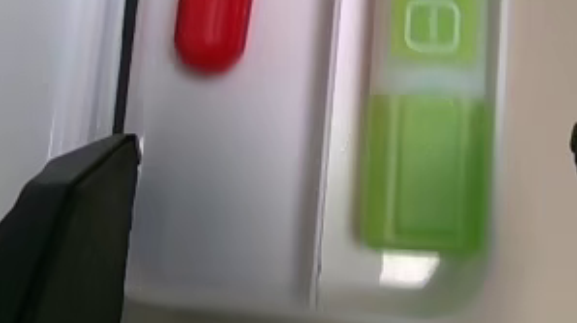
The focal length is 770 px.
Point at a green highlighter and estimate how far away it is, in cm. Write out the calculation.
Location: (425, 178)
Opposite edges: (376, 11), (488, 16)
Apparent span = sqrt((488 - 376)^2 + (16 - 11)^2) = 112 px
True span ≈ 2.5 cm
Depth = focal length * true span / apparent span = 770 * 2.5 / 112 = 17.2 cm
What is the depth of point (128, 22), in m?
0.169
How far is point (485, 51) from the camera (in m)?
0.168
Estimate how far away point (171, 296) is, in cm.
16.3
